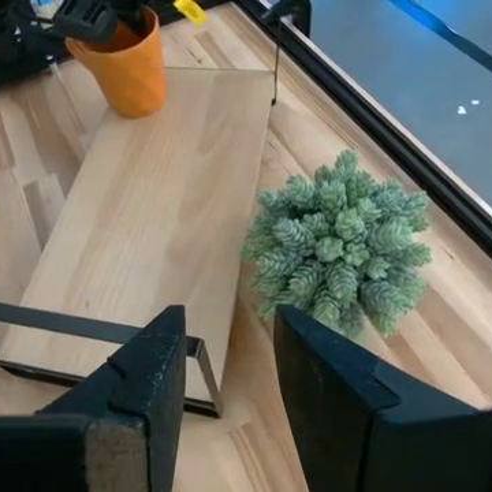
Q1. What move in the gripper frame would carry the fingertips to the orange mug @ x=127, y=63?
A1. left by 78 mm, up by 72 mm, forward by 403 mm

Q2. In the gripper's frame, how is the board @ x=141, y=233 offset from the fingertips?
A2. left by 61 mm, down by 86 mm, forward by 319 mm

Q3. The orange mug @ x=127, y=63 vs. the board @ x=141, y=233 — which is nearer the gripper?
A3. the board

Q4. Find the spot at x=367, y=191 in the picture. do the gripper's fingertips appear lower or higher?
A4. lower

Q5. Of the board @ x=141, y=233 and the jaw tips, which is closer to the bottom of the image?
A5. the jaw tips

